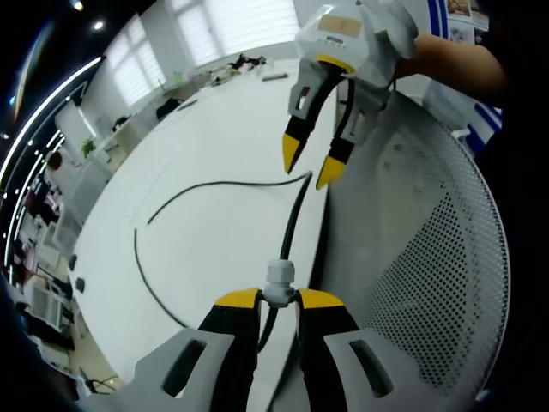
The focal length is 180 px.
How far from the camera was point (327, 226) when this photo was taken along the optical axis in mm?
321

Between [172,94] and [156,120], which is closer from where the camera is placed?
[156,120]

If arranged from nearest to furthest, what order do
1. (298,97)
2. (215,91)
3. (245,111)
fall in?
(298,97) < (245,111) < (215,91)

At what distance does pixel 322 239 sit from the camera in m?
0.309

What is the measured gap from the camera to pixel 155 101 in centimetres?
126.0

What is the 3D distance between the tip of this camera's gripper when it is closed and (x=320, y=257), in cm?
18.9

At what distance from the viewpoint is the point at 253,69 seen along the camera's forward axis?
118.3 cm

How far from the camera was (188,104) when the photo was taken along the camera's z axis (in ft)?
3.500

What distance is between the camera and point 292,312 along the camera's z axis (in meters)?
0.246

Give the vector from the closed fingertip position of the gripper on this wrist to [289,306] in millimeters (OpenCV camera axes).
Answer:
(16, 94, 135)

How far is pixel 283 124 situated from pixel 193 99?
3.409 ft

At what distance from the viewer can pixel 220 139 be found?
583mm

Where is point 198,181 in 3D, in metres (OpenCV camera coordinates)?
(-0.219, -0.073, 0.472)

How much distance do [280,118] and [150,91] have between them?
3385mm

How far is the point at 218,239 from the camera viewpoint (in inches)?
13.75

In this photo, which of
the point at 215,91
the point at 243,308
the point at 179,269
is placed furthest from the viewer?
the point at 215,91

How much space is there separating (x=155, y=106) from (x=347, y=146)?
188.5 cm

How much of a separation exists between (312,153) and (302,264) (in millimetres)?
279

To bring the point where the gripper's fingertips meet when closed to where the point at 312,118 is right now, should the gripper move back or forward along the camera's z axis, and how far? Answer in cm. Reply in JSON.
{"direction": "forward", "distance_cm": 4.2}

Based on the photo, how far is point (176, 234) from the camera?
382mm

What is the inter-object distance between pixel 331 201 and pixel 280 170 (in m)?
0.144

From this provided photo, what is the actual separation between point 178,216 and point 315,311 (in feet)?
1.411

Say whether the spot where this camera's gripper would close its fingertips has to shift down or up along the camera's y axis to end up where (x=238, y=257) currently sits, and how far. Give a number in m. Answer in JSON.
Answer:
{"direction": "down", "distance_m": 0.032}

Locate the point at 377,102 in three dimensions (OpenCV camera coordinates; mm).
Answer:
(84, -88, 116)

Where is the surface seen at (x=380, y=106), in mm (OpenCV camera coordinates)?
(87, -85, 117)

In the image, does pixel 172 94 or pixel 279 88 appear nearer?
pixel 279 88

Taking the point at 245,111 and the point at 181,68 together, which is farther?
the point at 181,68
